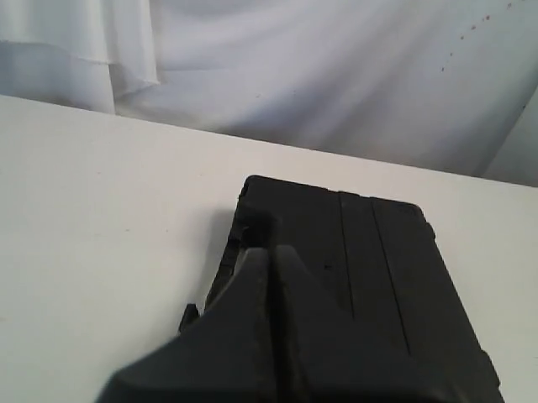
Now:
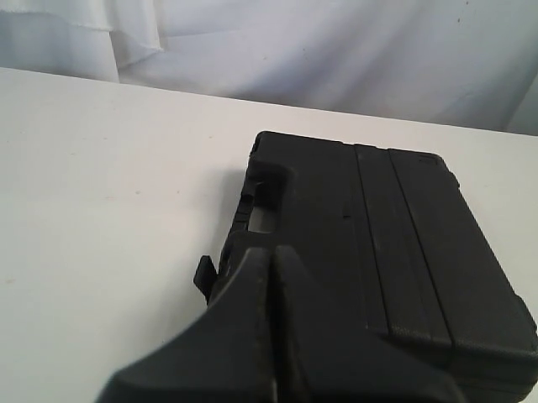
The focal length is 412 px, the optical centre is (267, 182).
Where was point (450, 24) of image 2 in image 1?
[433, 73]
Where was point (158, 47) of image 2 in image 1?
[155, 81]
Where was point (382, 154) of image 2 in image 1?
[364, 202]
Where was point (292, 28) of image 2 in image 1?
[284, 69]
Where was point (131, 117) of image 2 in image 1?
[125, 152]
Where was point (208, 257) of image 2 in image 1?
[194, 305]
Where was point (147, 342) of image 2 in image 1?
hidden
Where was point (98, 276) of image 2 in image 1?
[85, 318]
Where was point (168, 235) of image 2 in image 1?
[155, 277]
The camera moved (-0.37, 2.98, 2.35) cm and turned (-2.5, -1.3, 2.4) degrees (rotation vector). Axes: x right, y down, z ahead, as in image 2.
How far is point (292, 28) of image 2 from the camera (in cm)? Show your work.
Match in image 1: (284, 69)
Lens distortion: small
Without the rotation = (284, 69) rotated by (2.5, 1.3, -2.4) degrees = (288, 48)
Shift in y = 48 − 28 = 20 px
Pixels from centre = 48 − 182 = -134 px
Depth = (focal length × move down − pixels from centre × move ahead) ÷ shift = (412 × 2.98 − (-134) × 2.35) ÷ 20 = (1227.76 − (-314.9)) ÷ 20 = 1542.66 ÷ 20 = 77.1 cm
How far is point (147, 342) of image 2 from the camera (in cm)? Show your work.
Match in image 1: hidden, so can't triangulate
Depth by eye ≈ 29.9 cm
